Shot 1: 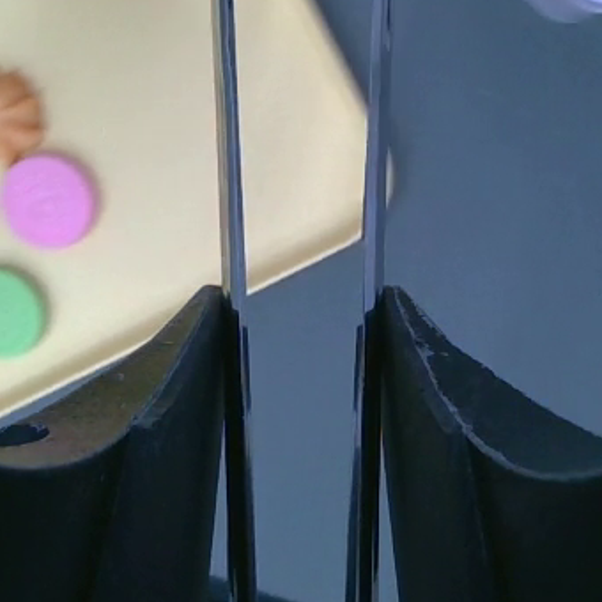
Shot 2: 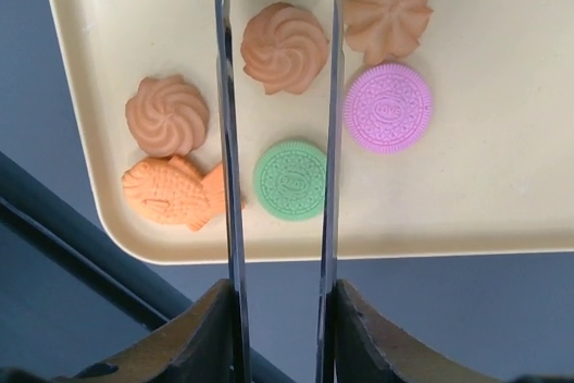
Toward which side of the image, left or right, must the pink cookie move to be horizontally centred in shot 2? left
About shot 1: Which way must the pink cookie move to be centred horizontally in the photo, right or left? right
